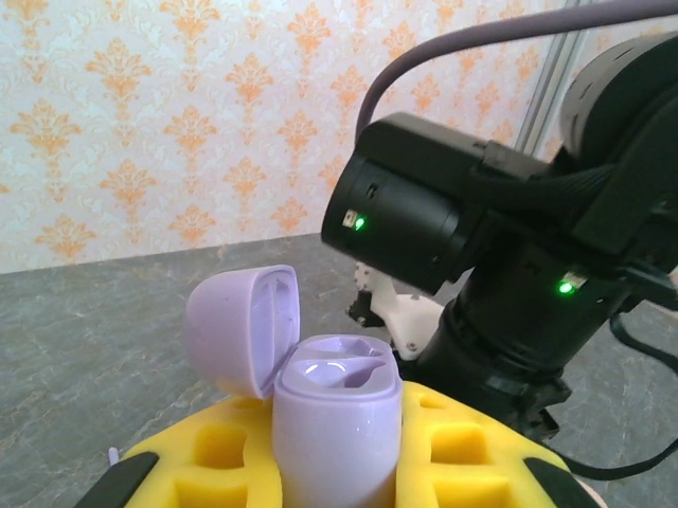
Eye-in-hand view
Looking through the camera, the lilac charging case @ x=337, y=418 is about 56 mm away.
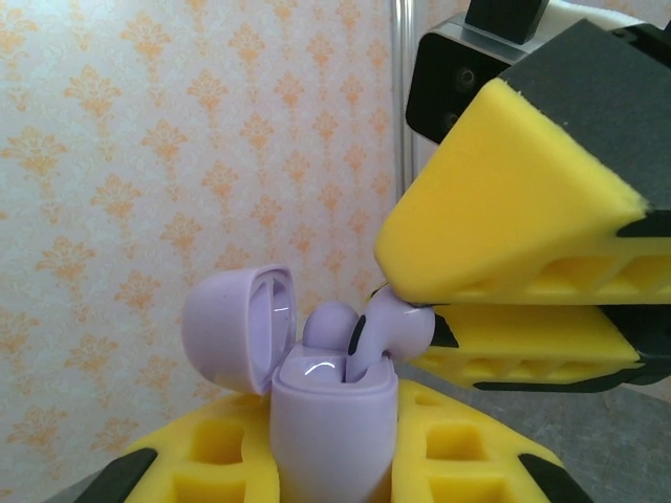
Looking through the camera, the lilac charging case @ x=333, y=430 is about 56 mm away.
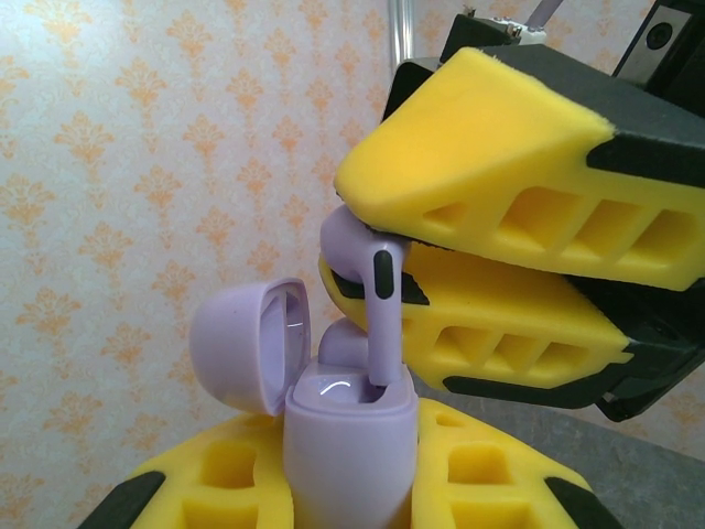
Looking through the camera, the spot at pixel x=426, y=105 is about 74 mm away.
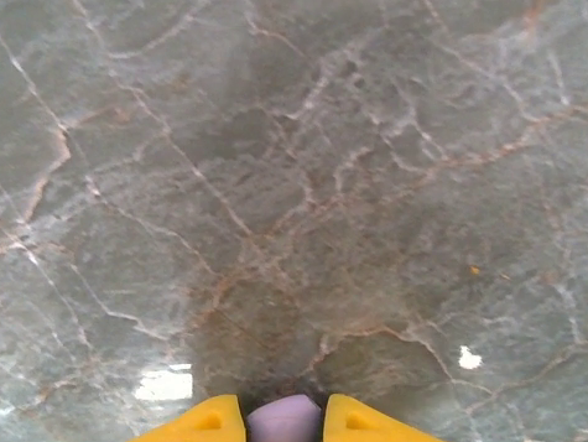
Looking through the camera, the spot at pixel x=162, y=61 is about 78 mm away.
